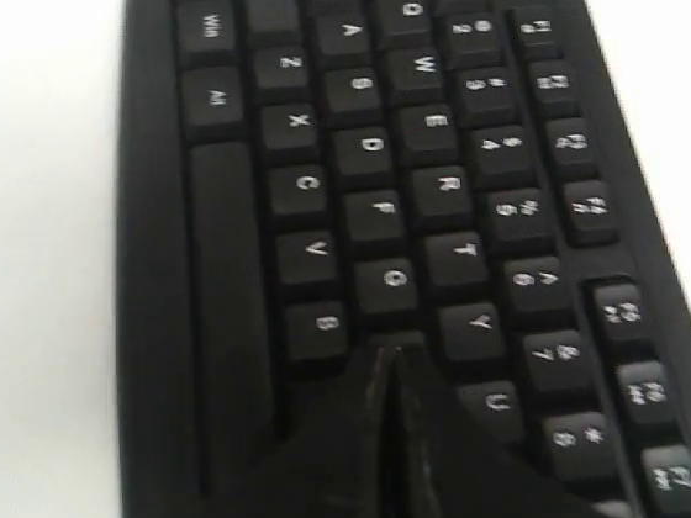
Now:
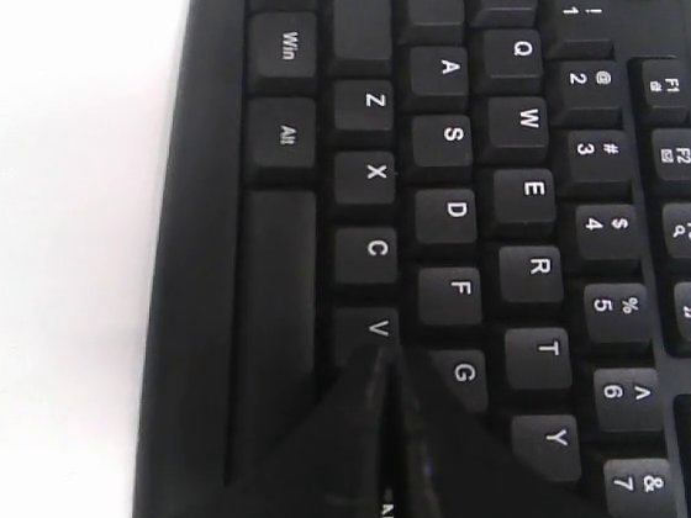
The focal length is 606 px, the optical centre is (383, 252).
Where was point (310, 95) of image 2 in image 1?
[233, 64]
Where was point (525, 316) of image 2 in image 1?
[441, 225]
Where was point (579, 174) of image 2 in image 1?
[473, 106]
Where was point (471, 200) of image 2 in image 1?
[385, 136]
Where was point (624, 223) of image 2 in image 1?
[518, 142]
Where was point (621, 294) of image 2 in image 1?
[519, 198]
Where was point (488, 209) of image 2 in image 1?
[399, 141]
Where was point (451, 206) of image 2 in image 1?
[367, 142]
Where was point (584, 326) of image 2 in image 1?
[491, 226]
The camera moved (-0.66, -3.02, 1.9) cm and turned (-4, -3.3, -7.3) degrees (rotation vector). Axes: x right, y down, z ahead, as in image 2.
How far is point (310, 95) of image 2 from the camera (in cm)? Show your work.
In image 1: (233, 64)
Lens distortion: small
Without the rotation = (233, 64) rotated by (4, 3.3, 7.3) degrees = (294, 3)
Shift in y = 3 - 95 = -92 px
Pixels from centre = 3 - 252 = -249 px
Depth = (focal length * move down - pixels from centre * move ahead) / shift = (606 * (-3.02) - (-249) * 1.9) / (-92) = (-1830.12 - (-473.1)) / (-92) = -1357.02 / (-92) = 14.8 cm
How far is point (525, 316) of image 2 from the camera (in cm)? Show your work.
In image 1: (441, 225)
Lens distortion: small
Without the rotation = (441, 225) rotated by (4, 3.3, 7.3) degrees = (482, 192)
Shift in y = 192 - 316 = -124 px
Pixels from centre = 192 - 252 = -60 px
Depth = (focal length * move down - pixels from centre * move ahead) / shift = (606 * (-3.02) - (-60) * 1.9) / (-124) = (-1830.12 - (-114)) / (-124) = -1716.12 / (-124) = 13.8 cm
